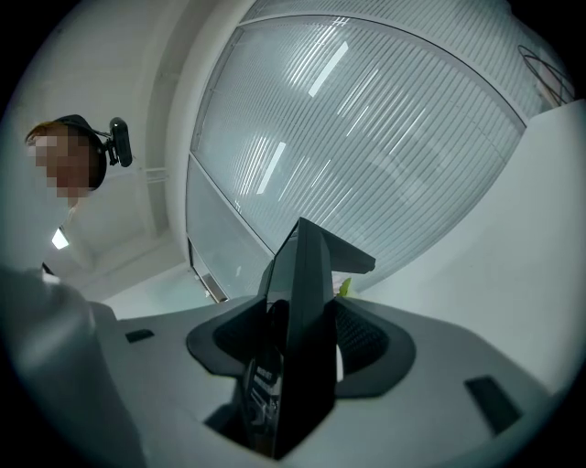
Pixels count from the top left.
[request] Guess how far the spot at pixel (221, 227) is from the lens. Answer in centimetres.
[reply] 91.4 centimetres
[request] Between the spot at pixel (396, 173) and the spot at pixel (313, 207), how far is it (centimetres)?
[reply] 30.2 centimetres
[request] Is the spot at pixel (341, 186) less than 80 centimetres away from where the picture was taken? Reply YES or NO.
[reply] YES
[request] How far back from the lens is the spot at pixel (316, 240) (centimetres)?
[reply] 11.9 centimetres
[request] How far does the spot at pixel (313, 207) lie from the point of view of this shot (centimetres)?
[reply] 51.7 centimetres
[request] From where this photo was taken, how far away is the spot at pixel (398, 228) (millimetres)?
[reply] 379 millimetres
